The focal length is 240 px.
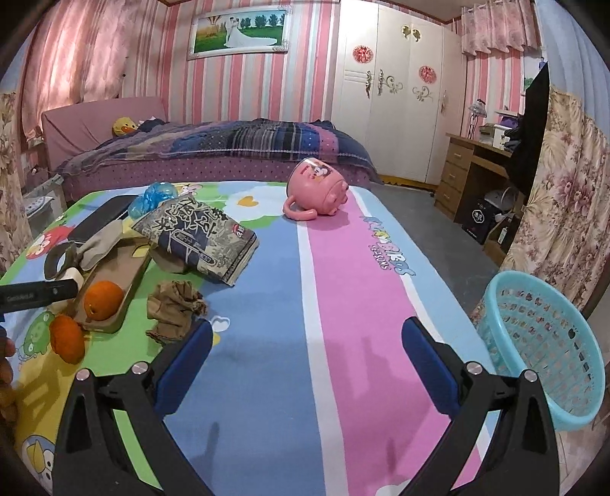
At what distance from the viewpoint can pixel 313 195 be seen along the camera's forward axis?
324mm

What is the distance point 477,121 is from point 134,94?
12.600 feet

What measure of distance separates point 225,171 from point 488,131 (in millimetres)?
2244

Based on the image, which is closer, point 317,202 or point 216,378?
point 216,378

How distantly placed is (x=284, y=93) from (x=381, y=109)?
3.995 feet

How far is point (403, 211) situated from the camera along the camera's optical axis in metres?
1.783

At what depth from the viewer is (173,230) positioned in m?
0.197

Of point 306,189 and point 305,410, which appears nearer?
point 305,410

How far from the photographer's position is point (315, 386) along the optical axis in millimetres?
138

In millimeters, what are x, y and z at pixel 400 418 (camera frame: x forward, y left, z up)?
(115, -62, -110)

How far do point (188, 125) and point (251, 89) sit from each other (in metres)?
0.888

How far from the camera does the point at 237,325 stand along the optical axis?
6.91 inches

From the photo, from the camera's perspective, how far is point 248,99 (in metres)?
2.447

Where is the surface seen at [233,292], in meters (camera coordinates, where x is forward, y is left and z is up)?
(0.205, 0.066, -0.038)

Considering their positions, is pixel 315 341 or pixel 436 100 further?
pixel 436 100

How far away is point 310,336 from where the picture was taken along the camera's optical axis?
0.174 meters

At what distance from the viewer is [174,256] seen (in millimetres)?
224

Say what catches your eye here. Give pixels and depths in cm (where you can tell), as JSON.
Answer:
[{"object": "turquoise basket", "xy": [541, 343]}, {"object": "tipped pink mug", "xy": [318, 189], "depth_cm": 32.0}, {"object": "crumpled brown paper", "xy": [174, 309], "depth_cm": 15.0}, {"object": "printed packet", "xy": [198, 237], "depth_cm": 21.4}]
